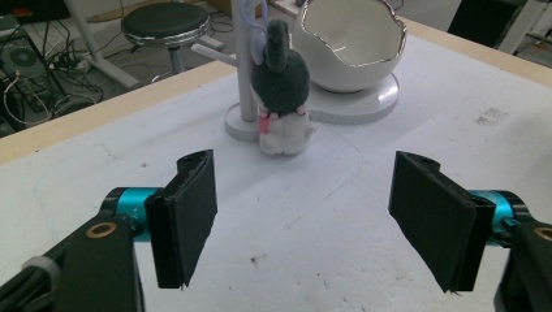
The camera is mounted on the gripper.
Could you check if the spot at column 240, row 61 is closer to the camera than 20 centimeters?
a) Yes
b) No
b) No
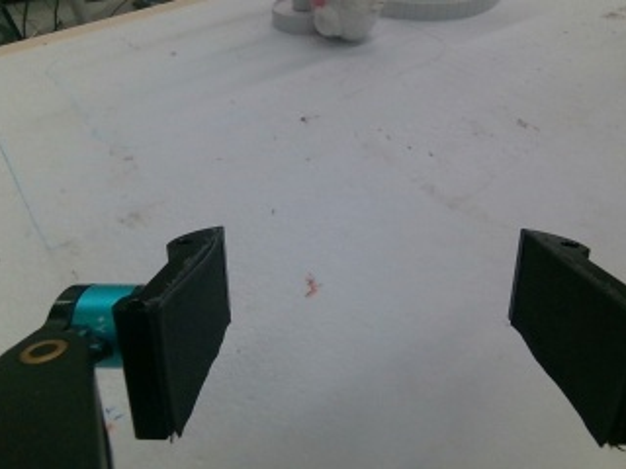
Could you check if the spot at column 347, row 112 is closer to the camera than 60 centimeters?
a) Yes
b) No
a) Yes
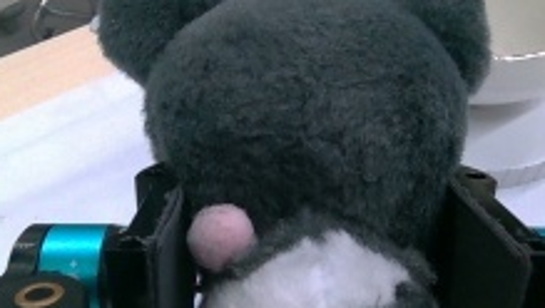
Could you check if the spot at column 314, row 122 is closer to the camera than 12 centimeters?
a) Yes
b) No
a) Yes
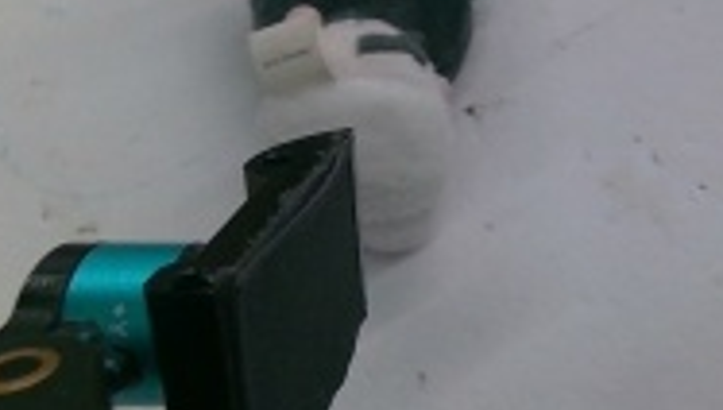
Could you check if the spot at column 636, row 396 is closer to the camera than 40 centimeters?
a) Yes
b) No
a) Yes
